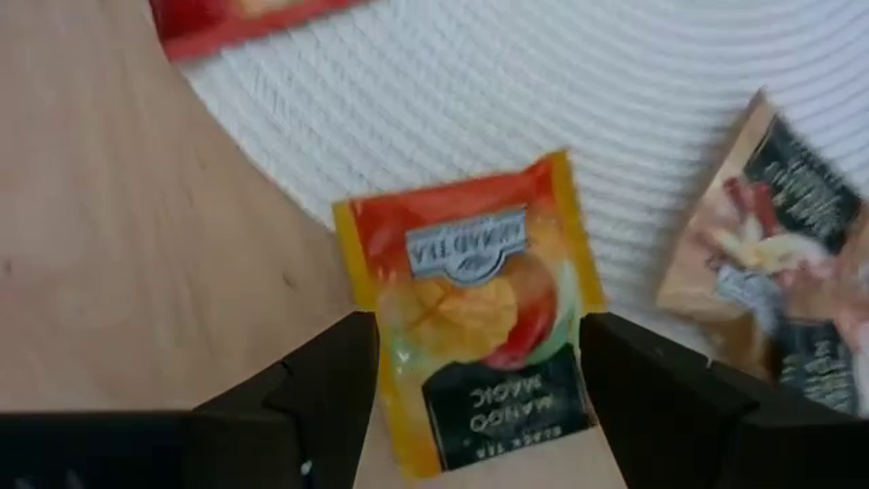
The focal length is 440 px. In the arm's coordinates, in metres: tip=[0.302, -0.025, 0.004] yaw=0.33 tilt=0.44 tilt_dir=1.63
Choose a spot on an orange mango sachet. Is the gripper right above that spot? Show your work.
Orange mango sachet: pixel (473, 306)
Going straight down, the gripper lands at: (474, 320)
Offset right in the image ≈ 0.000 m
Offset up in the image ≈ 0.003 m
Image right, in the arm's axes = (cos(yaw), sin(yaw)) = (cos(0.33), sin(0.33)) = (0.946, 0.324)
Image up, in the arm's axes = (-sin(yaw), cos(yaw)) = (-0.324, 0.946)
Move = offset right × image right + offset up × image up = 0.000 × (0.946, 0.324) + 0.003 × (-0.324, 0.946) = (-0.001, 0.003) m
Target = tip + move = (0.302, -0.025) + (-0.001, 0.003) = (0.301, -0.022) m
Length of the move = √((-0.001)² + 0.003²) = 0.003 m
Lined up (within 0.02 m)? 0.003 < 0.02, so yes
